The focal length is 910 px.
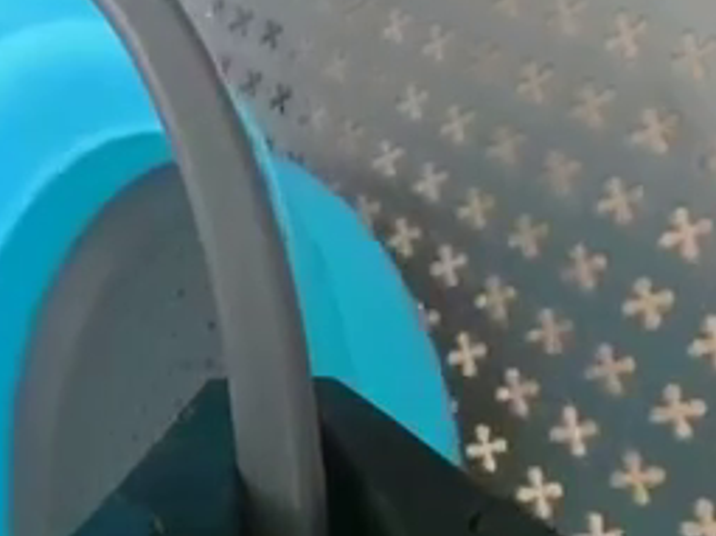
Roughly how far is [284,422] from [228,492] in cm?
1.2

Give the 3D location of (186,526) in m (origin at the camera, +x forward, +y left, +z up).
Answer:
(0.067, 0.013, -0.019)

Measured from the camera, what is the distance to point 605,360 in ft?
0.976

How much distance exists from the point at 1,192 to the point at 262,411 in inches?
5.03

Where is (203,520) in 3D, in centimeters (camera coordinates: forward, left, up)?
(6.8, 1.2, -1.9)

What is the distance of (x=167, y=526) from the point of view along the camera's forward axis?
0.218ft

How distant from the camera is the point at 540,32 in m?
0.316

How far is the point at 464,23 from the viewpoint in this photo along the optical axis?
0.335 m

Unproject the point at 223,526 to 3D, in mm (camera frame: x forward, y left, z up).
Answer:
(68, 10, -19)

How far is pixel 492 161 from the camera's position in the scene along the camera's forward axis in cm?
32.4

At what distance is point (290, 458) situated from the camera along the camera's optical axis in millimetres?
83

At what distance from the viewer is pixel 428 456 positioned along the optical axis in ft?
0.279

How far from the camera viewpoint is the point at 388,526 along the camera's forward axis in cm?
7.1

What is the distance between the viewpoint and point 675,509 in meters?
0.278
